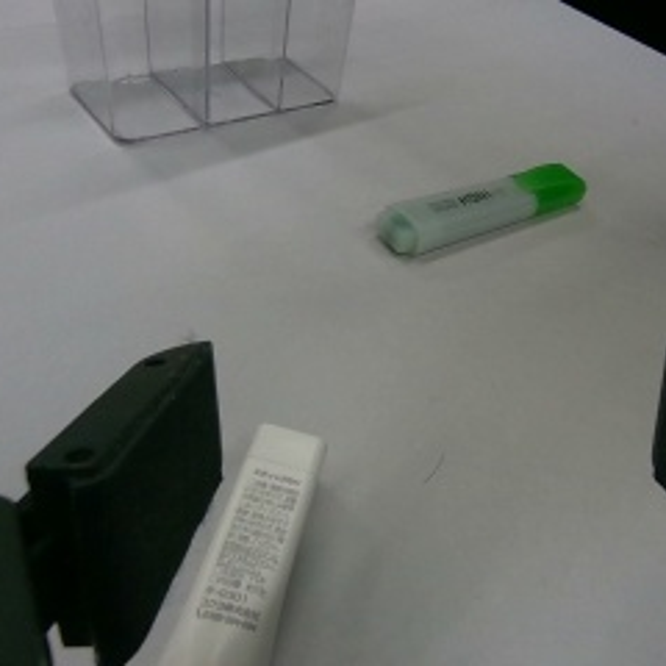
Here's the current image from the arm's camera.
Suppose the arm on whichever side of the frame is closer handles the white tube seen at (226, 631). Is that the left-side arm? -> Yes
For someone facing the lens head-on, which arm, left or right, could reach the white tube without crossing their body? -> Right
